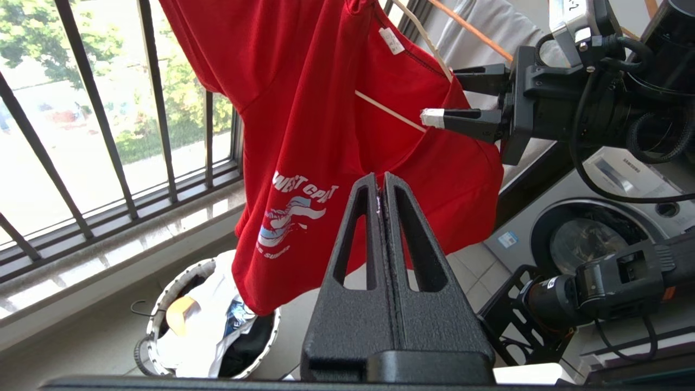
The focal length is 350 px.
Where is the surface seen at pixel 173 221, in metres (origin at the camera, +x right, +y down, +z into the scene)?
(-0.606, 0.075, 1.214)

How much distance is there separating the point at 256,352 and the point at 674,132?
104.2 cm

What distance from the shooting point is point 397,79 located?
1.192 feet

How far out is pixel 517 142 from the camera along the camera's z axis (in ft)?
0.973

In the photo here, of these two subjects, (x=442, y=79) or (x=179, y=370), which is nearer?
(x=442, y=79)

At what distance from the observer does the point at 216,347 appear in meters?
0.964

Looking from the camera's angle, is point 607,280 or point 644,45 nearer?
point 644,45

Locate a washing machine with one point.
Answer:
[592, 227]

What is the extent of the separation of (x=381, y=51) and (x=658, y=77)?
222 millimetres

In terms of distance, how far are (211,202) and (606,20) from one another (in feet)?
4.129

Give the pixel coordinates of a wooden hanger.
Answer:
[473, 30]

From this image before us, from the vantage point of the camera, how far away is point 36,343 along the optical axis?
3.561 feet

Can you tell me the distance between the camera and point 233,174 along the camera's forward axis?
1.311 metres

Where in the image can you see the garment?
(325, 109)

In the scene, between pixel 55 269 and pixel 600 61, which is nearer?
pixel 600 61

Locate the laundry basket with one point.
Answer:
(168, 288)

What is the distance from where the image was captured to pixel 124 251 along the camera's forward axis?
1.111m

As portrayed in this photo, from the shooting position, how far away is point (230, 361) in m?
1.012

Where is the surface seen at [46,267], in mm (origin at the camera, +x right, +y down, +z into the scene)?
(-889, 200, 1027)

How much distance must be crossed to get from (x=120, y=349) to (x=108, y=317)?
118mm

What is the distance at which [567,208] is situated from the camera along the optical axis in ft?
4.747
